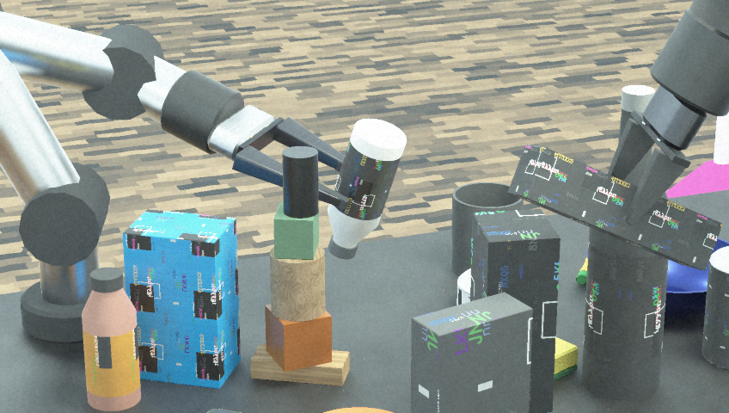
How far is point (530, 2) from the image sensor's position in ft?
18.91

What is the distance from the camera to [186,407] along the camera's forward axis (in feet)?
5.26

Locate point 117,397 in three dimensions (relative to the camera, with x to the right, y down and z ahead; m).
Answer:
(-0.235, 0.182, 1.591)

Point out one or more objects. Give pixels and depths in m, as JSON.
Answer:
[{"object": "box", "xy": [184, 296], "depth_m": 1.608}]

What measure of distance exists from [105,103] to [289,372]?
0.36m

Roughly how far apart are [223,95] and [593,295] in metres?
0.44

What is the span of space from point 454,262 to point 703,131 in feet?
9.02

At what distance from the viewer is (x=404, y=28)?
214.55 inches

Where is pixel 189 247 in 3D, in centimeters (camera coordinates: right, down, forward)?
(-16.6, 3.9, 158.7)

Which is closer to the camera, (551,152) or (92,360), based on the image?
(551,152)

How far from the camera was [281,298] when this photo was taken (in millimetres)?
1610

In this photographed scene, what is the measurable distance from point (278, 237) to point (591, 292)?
30.3 centimetres

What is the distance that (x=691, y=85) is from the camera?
1.36 metres

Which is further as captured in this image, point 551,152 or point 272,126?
point 272,126

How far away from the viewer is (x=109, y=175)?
4192 mm

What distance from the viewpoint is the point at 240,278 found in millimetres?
1882

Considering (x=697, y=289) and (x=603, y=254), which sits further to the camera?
(x=697, y=289)

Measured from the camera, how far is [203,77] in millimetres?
1763
